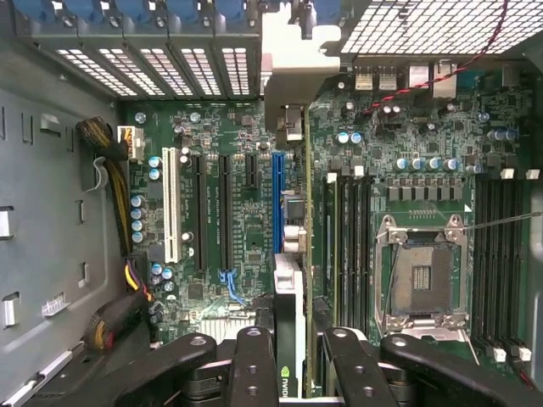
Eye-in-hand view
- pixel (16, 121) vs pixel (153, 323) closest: pixel (16, 121)
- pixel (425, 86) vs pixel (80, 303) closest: pixel (80, 303)
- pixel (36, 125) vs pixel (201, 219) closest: pixel (36, 125)
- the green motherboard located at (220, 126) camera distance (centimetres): 25.8
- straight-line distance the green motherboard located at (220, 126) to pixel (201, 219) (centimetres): 7.3
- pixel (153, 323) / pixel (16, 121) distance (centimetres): 17.5
